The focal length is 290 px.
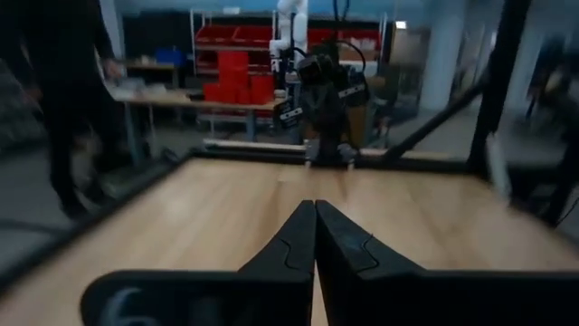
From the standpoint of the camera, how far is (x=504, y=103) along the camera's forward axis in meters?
0.662

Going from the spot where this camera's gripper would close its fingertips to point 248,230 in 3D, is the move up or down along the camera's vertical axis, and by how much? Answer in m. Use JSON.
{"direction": "down", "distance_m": 0.081}

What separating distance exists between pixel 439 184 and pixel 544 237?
222 millimetres

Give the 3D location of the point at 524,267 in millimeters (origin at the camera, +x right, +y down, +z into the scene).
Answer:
(315, 138, 392)

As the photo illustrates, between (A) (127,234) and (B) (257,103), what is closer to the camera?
(A) (127,234)

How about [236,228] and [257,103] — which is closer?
[236,228]

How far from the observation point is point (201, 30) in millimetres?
3531

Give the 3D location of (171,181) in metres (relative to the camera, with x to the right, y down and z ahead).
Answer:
(-0.255, 0.034, 0.622)

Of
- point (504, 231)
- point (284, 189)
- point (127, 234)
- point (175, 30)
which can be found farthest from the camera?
point (175, 30)

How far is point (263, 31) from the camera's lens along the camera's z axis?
347.7cm

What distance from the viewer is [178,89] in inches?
119.94

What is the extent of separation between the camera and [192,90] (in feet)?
9.841

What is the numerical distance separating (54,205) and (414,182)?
8.872 feet

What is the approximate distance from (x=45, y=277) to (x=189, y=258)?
0.162 metres

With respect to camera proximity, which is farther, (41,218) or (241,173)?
(41,218)

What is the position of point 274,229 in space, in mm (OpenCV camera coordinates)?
(-27, 100, 461)

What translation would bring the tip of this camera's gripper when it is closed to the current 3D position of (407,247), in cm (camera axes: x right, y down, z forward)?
(16.0, 10.1, 31.7)

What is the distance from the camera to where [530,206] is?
55.6cm

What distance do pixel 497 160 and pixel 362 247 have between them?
29.11 inches

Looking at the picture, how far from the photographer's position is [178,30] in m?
3.726

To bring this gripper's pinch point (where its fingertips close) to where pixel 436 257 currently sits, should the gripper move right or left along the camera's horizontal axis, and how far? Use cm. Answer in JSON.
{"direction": "right", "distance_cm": 19.3}

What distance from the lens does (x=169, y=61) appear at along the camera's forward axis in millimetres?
3472

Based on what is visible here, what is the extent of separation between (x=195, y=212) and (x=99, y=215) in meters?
0.150

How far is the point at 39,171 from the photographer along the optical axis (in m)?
2.918

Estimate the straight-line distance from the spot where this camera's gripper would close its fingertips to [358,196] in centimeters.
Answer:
49.7

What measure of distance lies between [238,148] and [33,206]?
2.342 meters

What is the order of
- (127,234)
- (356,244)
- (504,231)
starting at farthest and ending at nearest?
1. (504,231)
2. (127,234)
3. (356,244)
